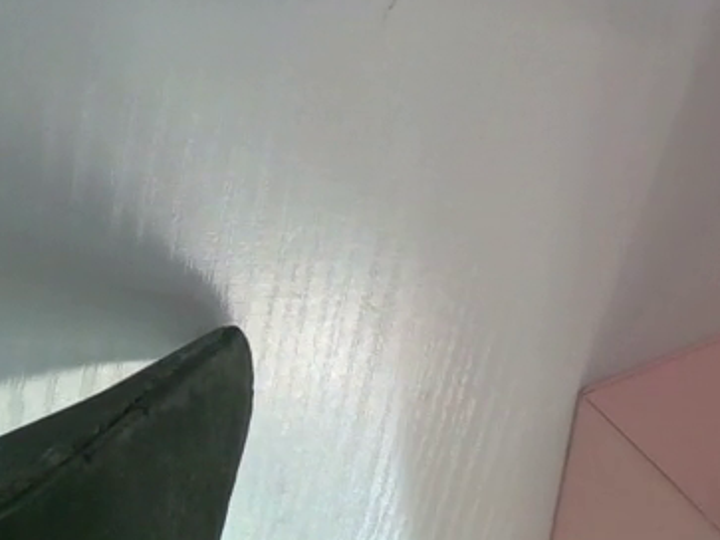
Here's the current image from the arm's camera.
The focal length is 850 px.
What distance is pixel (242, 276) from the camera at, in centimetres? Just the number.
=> 15.2
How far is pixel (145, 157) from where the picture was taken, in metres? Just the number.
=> 0.134
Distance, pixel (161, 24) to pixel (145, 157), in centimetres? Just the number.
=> 2.0
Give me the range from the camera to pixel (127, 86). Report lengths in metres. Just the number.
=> 0.127
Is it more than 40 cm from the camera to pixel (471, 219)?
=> no
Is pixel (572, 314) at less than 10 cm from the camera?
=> no
